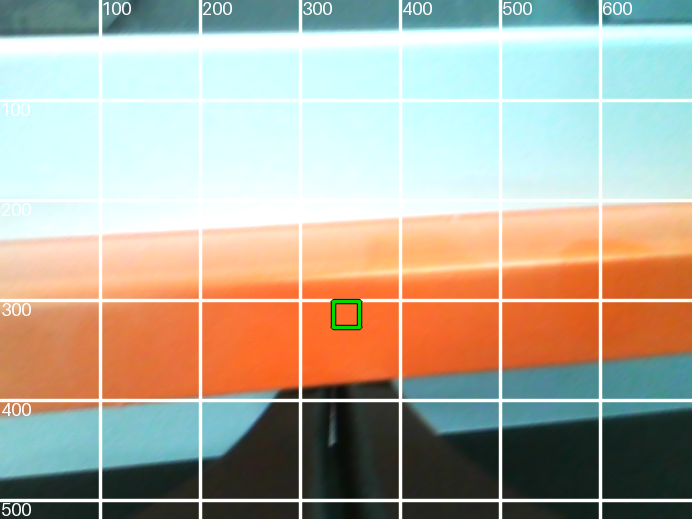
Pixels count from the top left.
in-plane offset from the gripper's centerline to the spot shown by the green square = right: 0.1 in / up: 1.1 in
